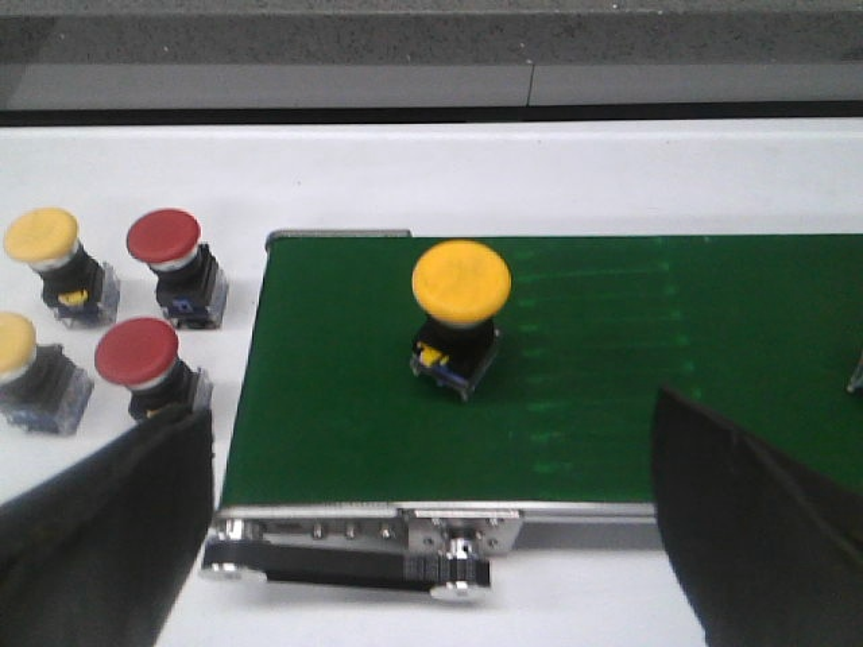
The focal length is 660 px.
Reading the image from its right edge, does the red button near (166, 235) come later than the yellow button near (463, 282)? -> yes
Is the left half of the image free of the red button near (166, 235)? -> no
